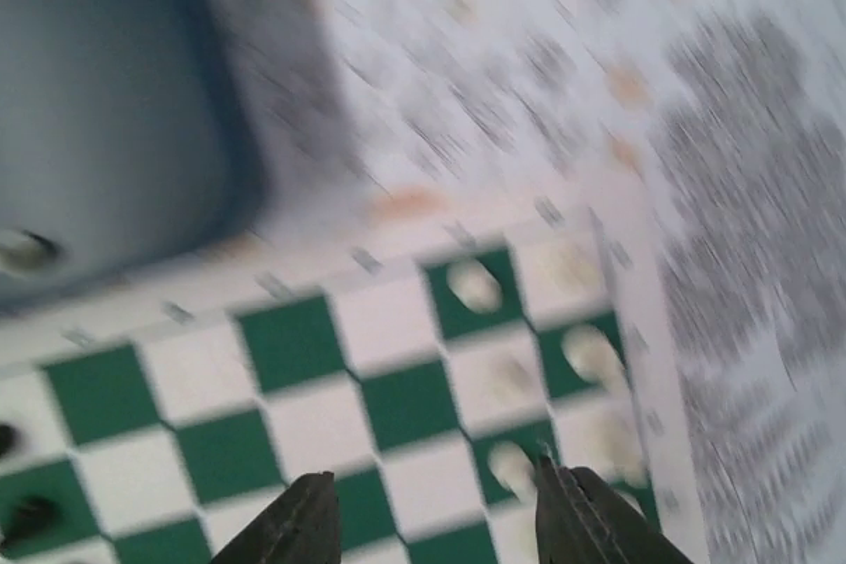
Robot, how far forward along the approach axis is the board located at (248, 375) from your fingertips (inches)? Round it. 5 inches.
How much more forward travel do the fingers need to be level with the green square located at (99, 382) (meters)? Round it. 0.11 meters.
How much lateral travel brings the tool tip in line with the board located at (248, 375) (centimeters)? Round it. 8 centimeters left.
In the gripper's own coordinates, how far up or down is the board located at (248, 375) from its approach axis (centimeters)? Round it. 6 centimeters down.
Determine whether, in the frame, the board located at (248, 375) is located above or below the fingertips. Above.
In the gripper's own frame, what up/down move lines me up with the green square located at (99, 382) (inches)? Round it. 2 inches down.
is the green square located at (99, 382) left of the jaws Yes.
